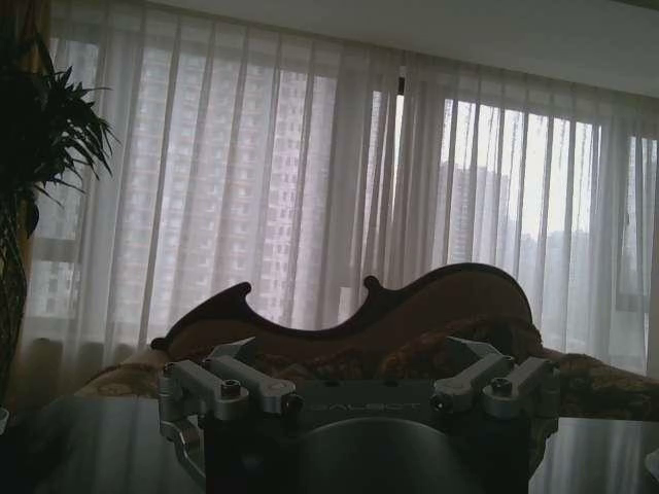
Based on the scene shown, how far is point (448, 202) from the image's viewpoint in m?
2.459

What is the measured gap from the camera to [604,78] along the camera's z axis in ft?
7.514

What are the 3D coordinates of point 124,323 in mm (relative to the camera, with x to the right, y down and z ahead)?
(-1078, 384, 2110)

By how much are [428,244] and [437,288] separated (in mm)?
689

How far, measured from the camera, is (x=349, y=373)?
4.873 feet

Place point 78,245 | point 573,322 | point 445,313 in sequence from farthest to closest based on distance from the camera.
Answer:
point 573,322, point 78,245, point 445,313

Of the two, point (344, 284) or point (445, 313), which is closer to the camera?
point (445, 313)

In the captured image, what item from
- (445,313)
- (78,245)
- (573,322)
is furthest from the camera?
(573,322)

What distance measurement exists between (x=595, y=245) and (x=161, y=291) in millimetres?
2675

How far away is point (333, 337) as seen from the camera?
5.578 feet

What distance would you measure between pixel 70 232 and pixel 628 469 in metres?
2.379

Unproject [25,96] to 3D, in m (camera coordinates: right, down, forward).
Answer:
(-0.994, -0.503, 1.314)

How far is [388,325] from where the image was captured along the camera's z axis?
67.93 inches

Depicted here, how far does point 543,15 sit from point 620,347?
209.4 cm

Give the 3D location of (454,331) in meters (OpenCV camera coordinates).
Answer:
(0.479, 0.313, 1.552)

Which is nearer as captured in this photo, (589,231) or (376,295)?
(376,295)

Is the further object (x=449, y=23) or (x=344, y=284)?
(x=344, y=284)

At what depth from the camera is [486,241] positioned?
2.485 metres

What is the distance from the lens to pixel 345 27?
2.077 meters

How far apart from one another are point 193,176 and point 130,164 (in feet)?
1.077

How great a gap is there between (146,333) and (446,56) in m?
2.226

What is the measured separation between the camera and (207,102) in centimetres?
222.0

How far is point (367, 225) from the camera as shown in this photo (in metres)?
2.358
